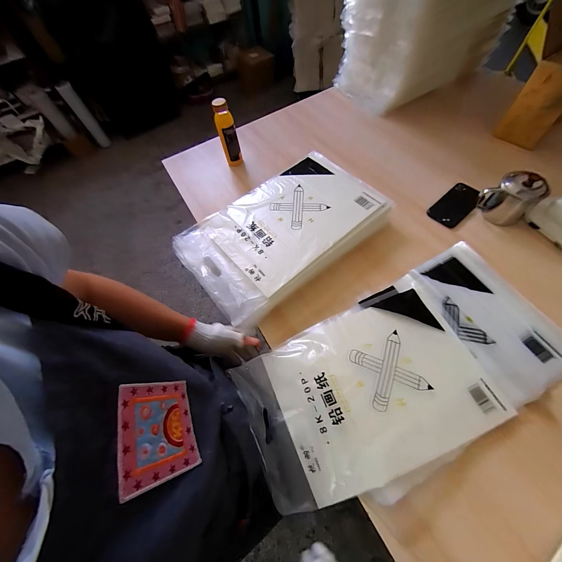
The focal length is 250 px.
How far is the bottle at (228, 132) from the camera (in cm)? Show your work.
Endpoints: (218, 97), (235, 165)
Actual size ≈ 20.6 cm
Apparent size = √((235 - 218)² + (165 - 97)²) = 70 px
Distance = focal length · actual size / apparent size = 250 · 20.6 / 70 = 73.6 cm
